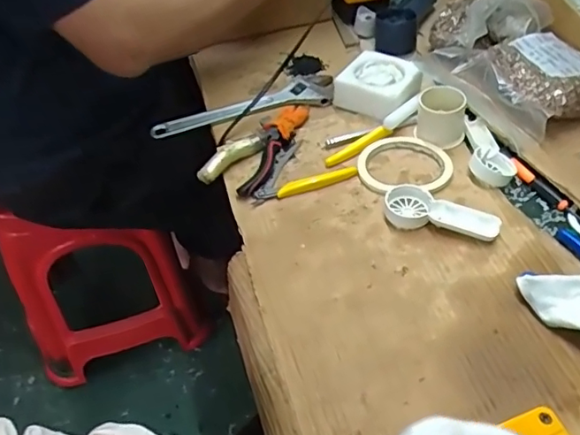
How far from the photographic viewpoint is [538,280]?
45.6 centimetres

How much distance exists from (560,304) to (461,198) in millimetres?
158

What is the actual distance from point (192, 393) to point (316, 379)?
0.84m

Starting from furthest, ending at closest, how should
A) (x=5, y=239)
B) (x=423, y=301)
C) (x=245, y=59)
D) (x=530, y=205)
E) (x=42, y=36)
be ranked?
(x=5, y=239) → (x=245, y=59) → (x=42, y=36) → (x=530, y=205) → (x=423, y=301)

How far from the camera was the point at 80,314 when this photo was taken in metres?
1.28

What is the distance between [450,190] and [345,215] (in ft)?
0.38

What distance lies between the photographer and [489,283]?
0.49m

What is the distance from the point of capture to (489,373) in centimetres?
42.8

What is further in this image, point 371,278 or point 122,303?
point 122,303

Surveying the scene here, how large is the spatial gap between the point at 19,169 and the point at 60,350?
0.45m

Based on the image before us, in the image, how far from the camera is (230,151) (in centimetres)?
61.5

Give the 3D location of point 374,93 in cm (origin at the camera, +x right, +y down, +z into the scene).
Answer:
(10.1, -14.9, 65.2)

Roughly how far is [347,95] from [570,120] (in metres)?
0.26

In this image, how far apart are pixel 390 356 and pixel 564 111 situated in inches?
13.58

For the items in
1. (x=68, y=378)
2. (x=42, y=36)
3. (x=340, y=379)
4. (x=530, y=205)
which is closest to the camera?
(x=340, y=379)

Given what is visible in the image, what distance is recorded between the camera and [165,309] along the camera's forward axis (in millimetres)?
1142

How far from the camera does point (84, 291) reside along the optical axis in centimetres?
126.0

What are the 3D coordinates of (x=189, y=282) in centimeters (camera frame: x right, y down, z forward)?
(-22.3, 14.5, 123.8)

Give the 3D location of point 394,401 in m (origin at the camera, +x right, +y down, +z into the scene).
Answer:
(0.082, 0.144, 0.423)

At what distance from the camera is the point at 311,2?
803mm

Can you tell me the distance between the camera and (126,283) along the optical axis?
4.110 ft

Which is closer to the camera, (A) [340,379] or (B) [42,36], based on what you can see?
(A) [340,379]

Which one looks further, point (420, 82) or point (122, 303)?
point (122, 303)
